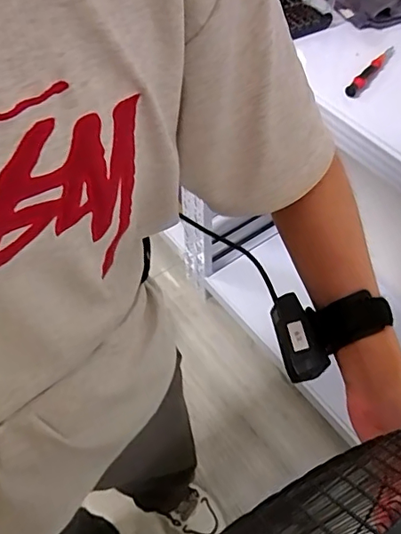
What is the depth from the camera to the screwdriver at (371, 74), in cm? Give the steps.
Edge pixels: (346, 96), (394, 50)
Actual size across the line of sight ≈ 10.3 cm
Apparent size = √((394 − 346)² + (96 − 50)²) = 66 px
Focal length ≈ 510 px
Distance = focal length × actual size ÷ apparent size = 510 × 10.3 ÷ 66 = 79.6 cm
